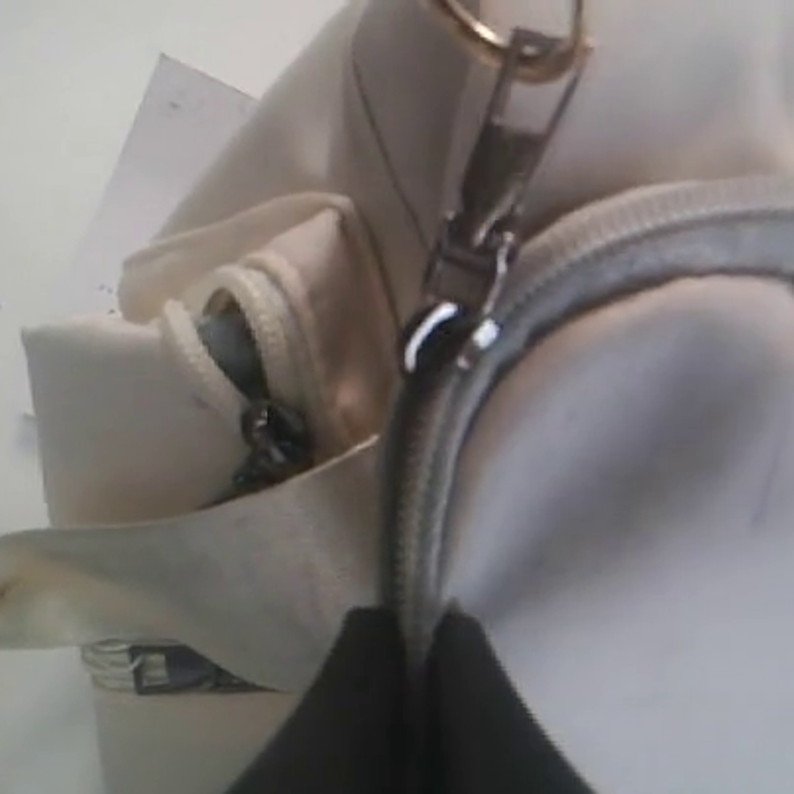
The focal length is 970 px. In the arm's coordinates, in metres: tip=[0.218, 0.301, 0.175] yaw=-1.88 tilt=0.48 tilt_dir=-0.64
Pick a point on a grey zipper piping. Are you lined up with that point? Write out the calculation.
Grey zipper piping: at (781, 226)
Where the gripper would land: (314, 594)
Gap right in the image ≈ 0.040 m
Gap up in the image ≈ 0.055 m
Image right, in the arm's axes = (cos(yaw), sin(yaw)) = (cos(-1.88), sin(-1.88)) = (-0.304, -0.953)
Image up, in the arm's axes = (-sin(yaw), cos(yaw)) = (0.953, -0.304)
Move = gap right × image right + gap up × image up = 0.040 × (-0.304, -0.953) + 0.055 × (0.953, -0.304) = (0.040, -0.055) m
Goal = tip + move = (0.218, 0.301) + (0.040, -0.055) = (0.258, 0.246) m
Distance to move = √(0.040² + (-0.055)²) = 0.068 m
Lined up (within 0.02 m)? 0.068 ≥ 0.02, so no
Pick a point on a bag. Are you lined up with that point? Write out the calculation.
Bag: at (702, 480)
Where the gripper would land: (314, 594)
Gap right in the image ≈ 0.037 m
Gap up in the image ≈ 0.025 m
Image right, in the arm's axes = (cos(yaw), sin(yaw)) = (cos(-1.88), sin(-1.88)) = (-0.304, -0.953)
Image up, in the arm's axes = (-sin(yaw), cos(yaw)) = (0.953, -0.304)
Move = gap right × image right + gap up × image up = 0.037 × (-0.304, -0.953) + 0.025 × (0.953, -0.304) = (0.013, -0.043) m
Goal = tip + move = (0.218, 0.301) + (0.013, -0.043) = (0.231, 0.258) m
Distance to move = √(0.013² + (-0.043)²) = 0.045 m
Lined up (within 0.02 m)? 0.045 ≥ 0.02, so no
